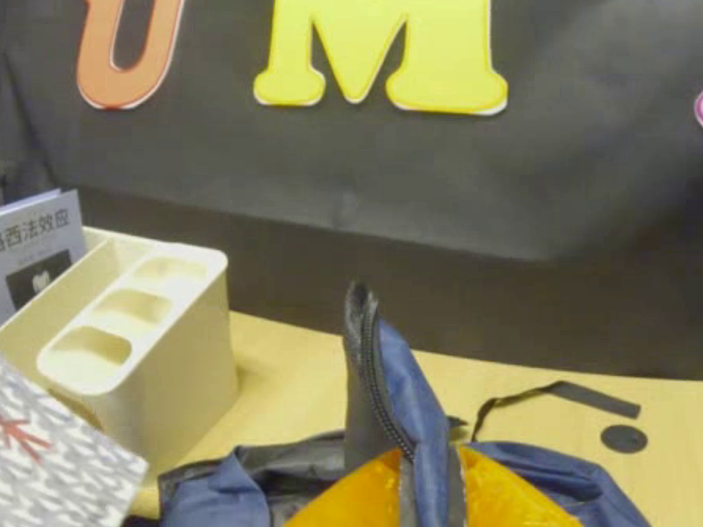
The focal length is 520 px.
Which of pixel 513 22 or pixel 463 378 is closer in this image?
pixel 513 22

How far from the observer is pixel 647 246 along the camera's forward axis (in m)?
0.51

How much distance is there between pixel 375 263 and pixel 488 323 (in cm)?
17.0

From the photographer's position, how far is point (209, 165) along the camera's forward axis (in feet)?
2.46

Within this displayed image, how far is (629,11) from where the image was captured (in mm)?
434

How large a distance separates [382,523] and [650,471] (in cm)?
48.6

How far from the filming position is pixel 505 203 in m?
0.56

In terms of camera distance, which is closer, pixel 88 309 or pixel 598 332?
pixel 88 309

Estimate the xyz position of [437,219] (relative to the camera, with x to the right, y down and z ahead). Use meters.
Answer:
(0.103, -0.061, 0.606)

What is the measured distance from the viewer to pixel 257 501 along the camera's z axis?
39.6 centimetres

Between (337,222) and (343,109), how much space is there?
16.5 cm

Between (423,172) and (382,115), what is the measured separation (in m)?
0.10

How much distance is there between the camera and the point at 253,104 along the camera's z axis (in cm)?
69.1

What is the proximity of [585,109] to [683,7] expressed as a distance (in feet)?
0.58

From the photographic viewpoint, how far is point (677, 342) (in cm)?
55.0

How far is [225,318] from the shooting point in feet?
1.80

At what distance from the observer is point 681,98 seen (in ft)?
1.40

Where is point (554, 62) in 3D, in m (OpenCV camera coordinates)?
(0.215, -0.252, 0.493)

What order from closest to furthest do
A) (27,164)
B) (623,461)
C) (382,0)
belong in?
(623,461) → (382,0) → (27,164)

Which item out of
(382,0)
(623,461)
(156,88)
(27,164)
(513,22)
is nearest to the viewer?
(623,461)

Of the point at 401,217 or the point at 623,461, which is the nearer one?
the point at 623,461

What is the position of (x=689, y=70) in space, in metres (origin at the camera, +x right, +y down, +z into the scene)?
(0.337, -0.229, 0.411)

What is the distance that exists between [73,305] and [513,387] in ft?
1.83
